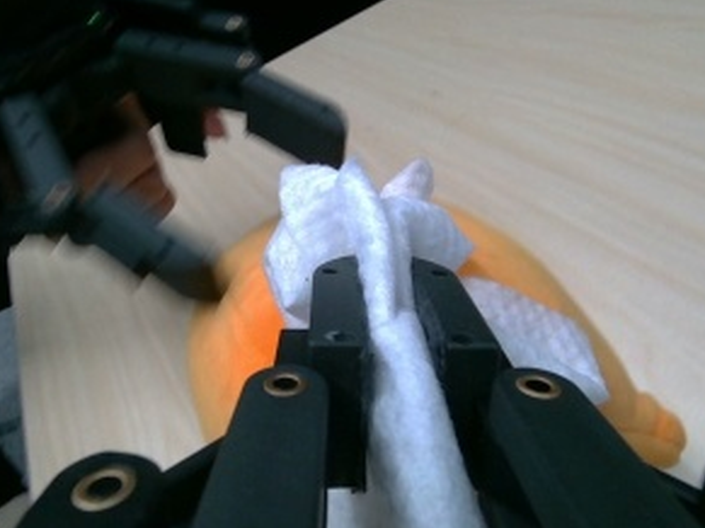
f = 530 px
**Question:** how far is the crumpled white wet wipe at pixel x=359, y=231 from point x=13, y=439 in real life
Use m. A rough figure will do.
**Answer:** 1.43

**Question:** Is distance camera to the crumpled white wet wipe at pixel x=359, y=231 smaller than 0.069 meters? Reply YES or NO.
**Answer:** NO.

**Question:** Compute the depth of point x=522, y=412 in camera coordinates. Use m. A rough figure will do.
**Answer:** 0.06

